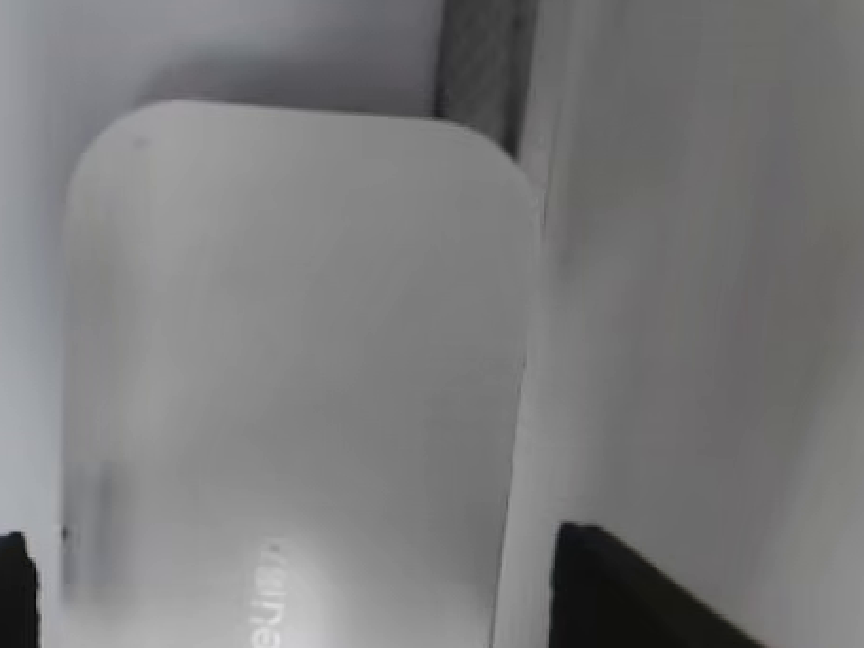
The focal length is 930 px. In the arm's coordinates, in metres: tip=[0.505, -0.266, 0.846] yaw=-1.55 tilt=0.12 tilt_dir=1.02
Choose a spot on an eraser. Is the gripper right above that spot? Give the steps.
Eraser: at (294, 491)
Spot straight below the gripper: (298, 530)
Error right in the image ≈ 0.000 m
Error up in the image ≈ 0.006 m
Image right, in the arm's axes = (cos(yaw), sin(yaw)) = (cos(-1.55), sin(-1.55)) = (0.021, -1.000)
Image up, in the arm's axes = (-sin(yaw), cos(yaw)) = (1.000, 0.021)
Move = error right × image right + error up × image up = 0.000 × (0.021, -1.000) + 0.006 × (1.000, 0.021) = (0.006, 0.000) m
New position = tip + move = (0.505, -0.266) + (0.006, 0.000) = (0.511, -0.266) m
Distance to move = √(0.006² + 0.000²) = 0.006 m
Lined up (within 0.02 m)? 0.006 < 0.02, so yes
